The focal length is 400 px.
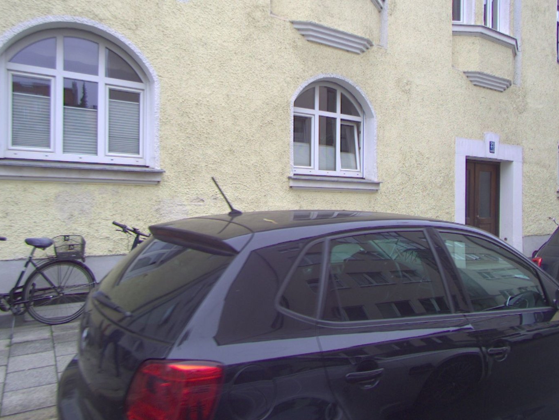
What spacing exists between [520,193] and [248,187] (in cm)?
728

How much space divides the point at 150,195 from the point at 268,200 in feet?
5.75

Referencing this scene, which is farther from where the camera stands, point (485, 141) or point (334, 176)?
point (485, 141)

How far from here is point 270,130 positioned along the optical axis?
6.03m

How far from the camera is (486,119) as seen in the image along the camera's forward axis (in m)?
8.97

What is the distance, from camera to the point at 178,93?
5275mm

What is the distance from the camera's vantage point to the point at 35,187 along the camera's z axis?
4.43 m

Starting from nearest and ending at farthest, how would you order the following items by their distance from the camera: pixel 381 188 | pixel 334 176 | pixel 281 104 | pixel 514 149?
pixel 281 104 → pixel 334 176 → pixel 381 188 → pixel 514 149

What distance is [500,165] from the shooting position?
31.5ft

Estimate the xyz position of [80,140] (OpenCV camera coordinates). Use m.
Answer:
(-2.47, -0.82, 4.91)

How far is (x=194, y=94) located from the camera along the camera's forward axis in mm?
5385

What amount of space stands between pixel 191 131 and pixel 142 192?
1029 mm

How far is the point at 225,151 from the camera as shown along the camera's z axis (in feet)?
18.5

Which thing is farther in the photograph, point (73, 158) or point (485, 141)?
point (485, 141)

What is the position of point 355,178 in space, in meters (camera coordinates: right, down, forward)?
(1.34, -0.54, 7.19)

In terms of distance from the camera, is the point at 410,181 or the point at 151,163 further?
the point at 410,181

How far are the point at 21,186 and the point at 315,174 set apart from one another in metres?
4.18

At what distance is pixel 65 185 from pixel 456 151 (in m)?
7.26

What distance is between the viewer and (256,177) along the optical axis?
5.94m

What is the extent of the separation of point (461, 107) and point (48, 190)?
777 cm

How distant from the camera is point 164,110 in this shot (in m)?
5.16

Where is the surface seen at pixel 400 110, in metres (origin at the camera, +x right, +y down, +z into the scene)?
(2.25, -1.78, 7.53)

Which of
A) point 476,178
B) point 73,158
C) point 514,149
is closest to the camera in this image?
point 73,158
